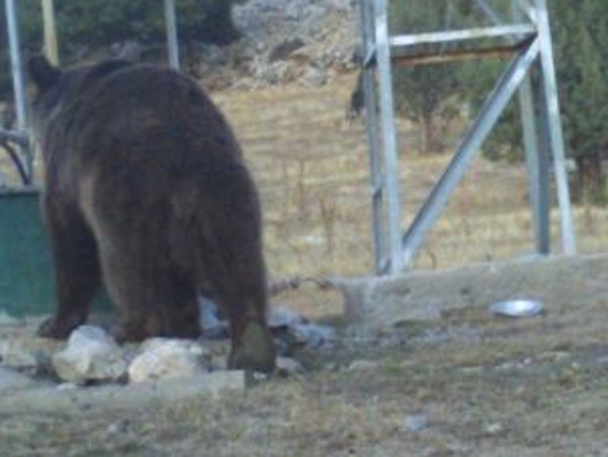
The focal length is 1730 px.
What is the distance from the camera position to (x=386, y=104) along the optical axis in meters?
11.4

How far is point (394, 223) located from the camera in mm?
11556

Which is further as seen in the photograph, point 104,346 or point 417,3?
point 417,3

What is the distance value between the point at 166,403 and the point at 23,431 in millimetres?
756

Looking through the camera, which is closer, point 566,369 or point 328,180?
point 566,369

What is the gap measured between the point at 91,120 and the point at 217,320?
5.59 feet

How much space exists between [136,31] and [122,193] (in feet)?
101

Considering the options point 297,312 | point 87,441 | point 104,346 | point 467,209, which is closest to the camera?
point 87,441

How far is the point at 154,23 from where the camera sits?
129ft

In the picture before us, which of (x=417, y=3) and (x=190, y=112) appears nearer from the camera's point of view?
(x=190, y=112)

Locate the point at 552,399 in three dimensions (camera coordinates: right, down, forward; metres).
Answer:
(1.08, 0.74, 7.44)

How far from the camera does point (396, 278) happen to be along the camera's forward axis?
11190 mm

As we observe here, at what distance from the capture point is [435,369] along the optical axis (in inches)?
345

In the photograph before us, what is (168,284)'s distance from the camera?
31.8 feet

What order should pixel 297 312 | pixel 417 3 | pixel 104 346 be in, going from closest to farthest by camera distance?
pixel 104 346
pixel 297 312
pixel 417 3

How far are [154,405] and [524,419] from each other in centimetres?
192

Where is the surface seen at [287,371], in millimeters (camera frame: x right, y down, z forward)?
(-82, 748, 9137)

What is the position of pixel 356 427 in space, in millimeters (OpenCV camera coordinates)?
(218, 821, 7152)

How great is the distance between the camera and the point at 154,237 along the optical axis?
369 inches

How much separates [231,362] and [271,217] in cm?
1072

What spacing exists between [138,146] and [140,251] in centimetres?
57

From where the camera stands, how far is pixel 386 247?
12101 millimetres

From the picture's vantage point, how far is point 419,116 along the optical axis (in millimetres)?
28159
